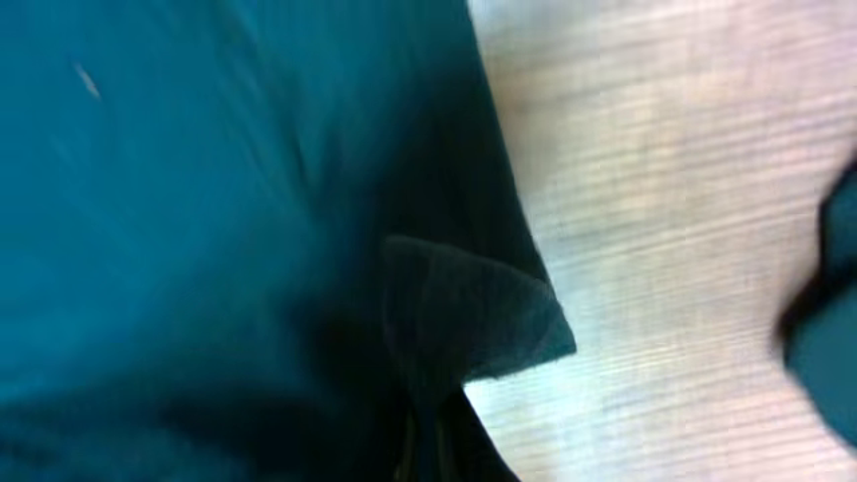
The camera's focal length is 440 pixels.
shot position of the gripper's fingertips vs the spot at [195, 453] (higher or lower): higher
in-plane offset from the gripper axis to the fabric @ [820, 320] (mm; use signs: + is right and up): 158, -30
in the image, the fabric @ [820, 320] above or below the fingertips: above
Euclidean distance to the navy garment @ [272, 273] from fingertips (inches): 4.1
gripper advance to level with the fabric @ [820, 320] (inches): 2.8
